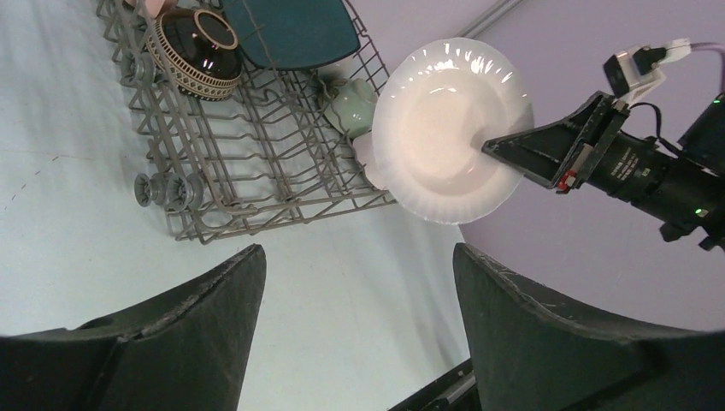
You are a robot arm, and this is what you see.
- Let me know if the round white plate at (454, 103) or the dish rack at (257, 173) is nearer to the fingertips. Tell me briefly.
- The nearer one: the round white plate.
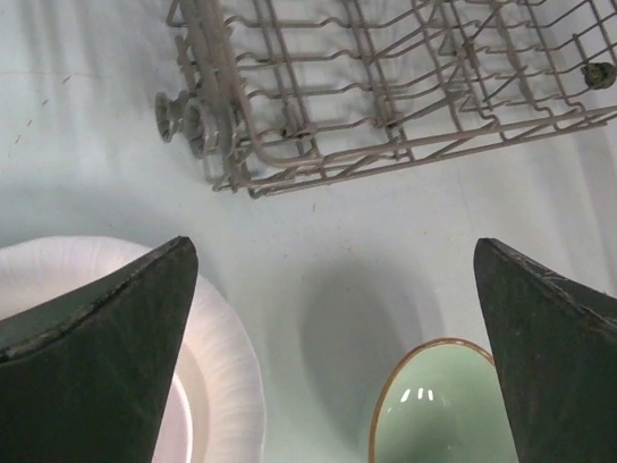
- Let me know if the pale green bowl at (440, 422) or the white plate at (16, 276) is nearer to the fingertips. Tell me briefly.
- The nearer one: the white plate.
